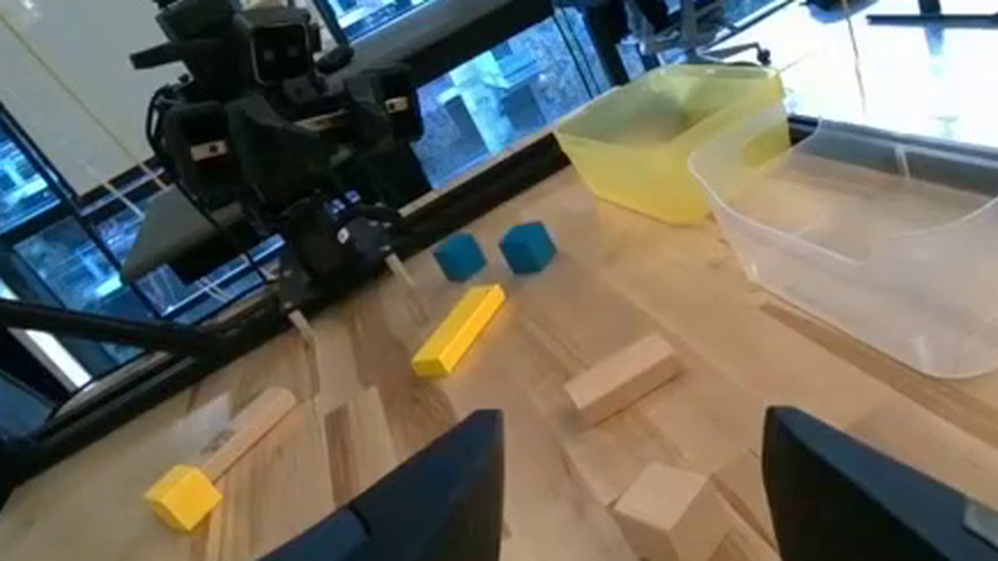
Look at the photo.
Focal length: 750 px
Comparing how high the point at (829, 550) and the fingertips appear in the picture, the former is lower.
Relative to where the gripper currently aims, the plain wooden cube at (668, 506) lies 0.027 metres right and 0.120 metres down.
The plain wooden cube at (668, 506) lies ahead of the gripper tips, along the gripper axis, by 0.151 metres.
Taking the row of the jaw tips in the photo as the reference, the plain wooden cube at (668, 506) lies below it.
